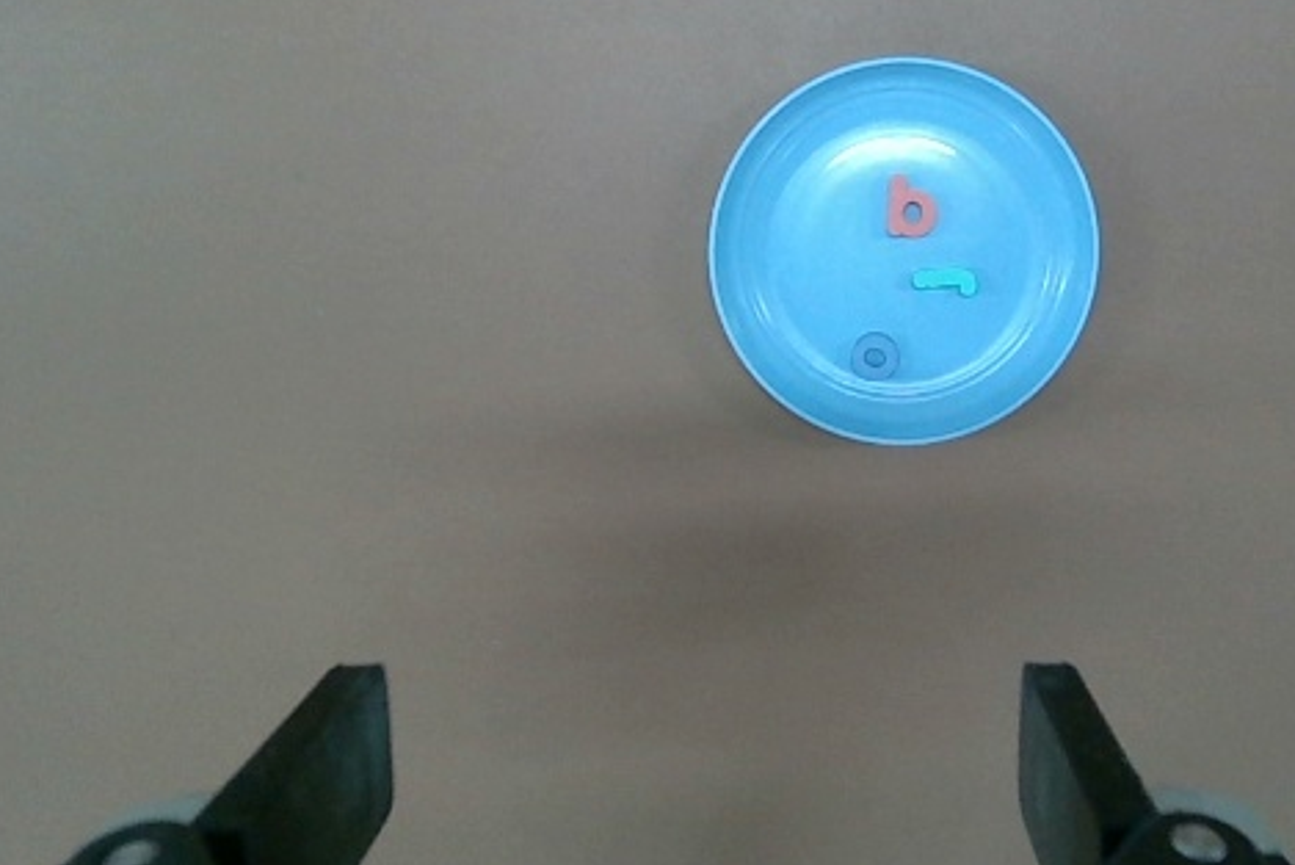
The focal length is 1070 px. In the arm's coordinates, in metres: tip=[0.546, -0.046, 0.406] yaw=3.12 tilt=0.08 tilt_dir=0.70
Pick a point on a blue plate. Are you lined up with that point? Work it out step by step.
Blue plate: pixel (796, 302)
Spot straight below the gripper: (801, 294)
Offset right in the picture: about -0.003 m
Offset up in the picture: about -0.004 m
Picture right, in the arm's axes = (cos(yaw), sin(yaw)) = (cos(3.12), sin(3.12)) = (-1.000, 0.022)
Picture up, in the arm's axes = (-sin(yaw), cos(yaw)) = (-0.022, -1.000)
Move = offset right * picture right + offset up * picture up = -0.003 * (-1.000, 0.022) + (-0.004) * (-0.022, -1.000) = (0.003, 0.004) m
Goal = tip + move = (0.546, -0.046) + (0.003, 0.004) = (0.549, -0.042) m
Length of the move = sqrt(0.003^2 + 0.004^2) = 0.005 m
Lined up (within 0.02 m)? 0.005 < 0.02, so yes
